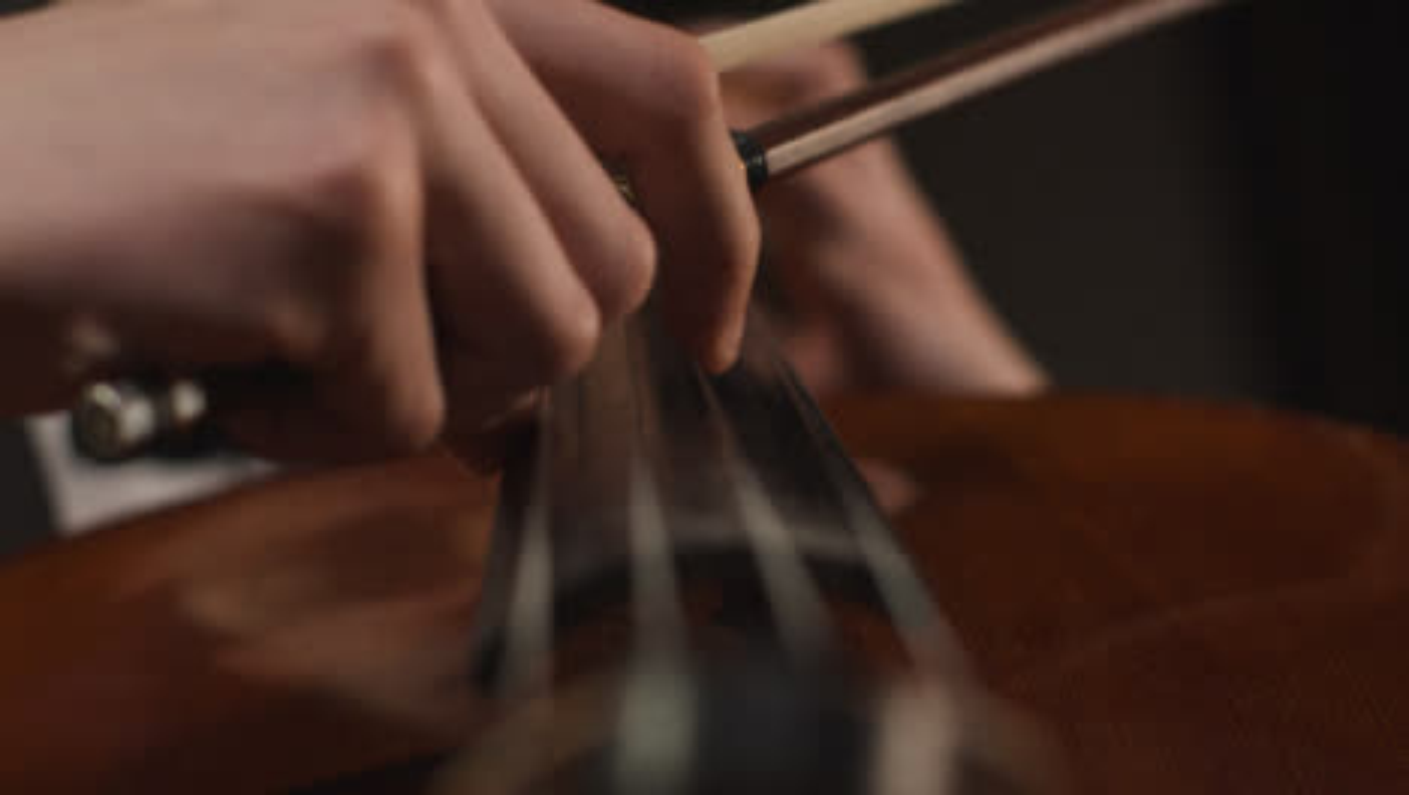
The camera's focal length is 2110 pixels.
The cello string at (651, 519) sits 35.8 centimeters from the camera.
